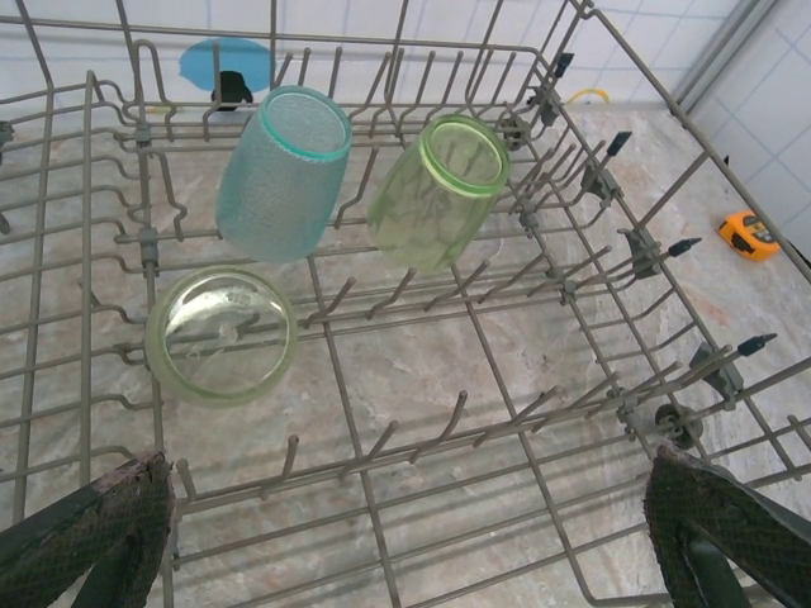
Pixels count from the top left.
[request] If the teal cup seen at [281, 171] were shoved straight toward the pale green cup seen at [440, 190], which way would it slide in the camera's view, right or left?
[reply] right
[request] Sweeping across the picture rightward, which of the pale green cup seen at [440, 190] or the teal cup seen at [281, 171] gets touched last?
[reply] the pale green cup
